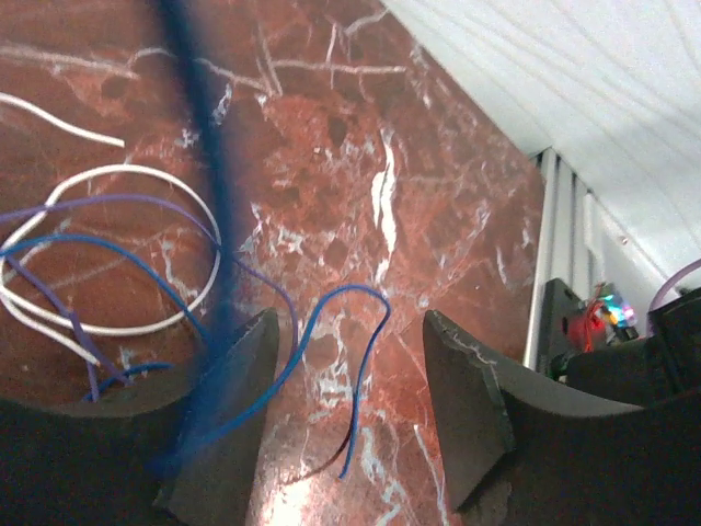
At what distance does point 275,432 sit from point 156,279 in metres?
0.07

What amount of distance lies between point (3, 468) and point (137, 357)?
0.398 feet

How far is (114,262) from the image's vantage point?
158 millimetres

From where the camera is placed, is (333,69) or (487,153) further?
(487,153)

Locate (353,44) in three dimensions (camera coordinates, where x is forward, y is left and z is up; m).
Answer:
(0.324, -0.001, 0.167)

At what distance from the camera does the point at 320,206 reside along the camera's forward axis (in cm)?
23.3

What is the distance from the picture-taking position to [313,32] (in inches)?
11.78

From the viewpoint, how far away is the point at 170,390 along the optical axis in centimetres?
7.9

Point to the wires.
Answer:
[121,168]

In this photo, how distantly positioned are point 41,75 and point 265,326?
5.70 inches

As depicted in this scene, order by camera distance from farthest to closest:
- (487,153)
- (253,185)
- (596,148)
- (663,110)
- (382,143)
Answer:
(596,148) > (663,110) > (487,153) > (382,143) > (253,185)

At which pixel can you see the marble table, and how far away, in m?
[459,197], 0.321 m

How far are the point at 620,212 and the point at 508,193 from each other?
0.23m

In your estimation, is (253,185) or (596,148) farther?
(596,148)

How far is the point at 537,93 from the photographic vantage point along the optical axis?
1.484 ft

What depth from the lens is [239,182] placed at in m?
0.21

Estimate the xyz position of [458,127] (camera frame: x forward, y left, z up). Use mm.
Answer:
(368, -92, 118)

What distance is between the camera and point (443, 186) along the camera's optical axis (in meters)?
0.32

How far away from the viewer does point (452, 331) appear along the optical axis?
119 millimetres
